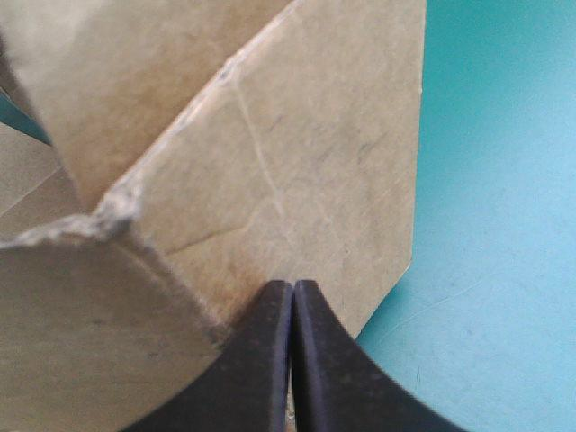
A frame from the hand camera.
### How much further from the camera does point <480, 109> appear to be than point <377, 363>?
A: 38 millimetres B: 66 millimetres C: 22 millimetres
B: 66 millimetres

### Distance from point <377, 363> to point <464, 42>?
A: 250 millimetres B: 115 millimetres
A: 250 millimetres

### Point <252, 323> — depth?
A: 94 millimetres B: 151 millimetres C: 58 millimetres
A: 94 millimetres

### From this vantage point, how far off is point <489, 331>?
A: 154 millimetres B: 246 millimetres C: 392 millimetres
B: 246 millimetres

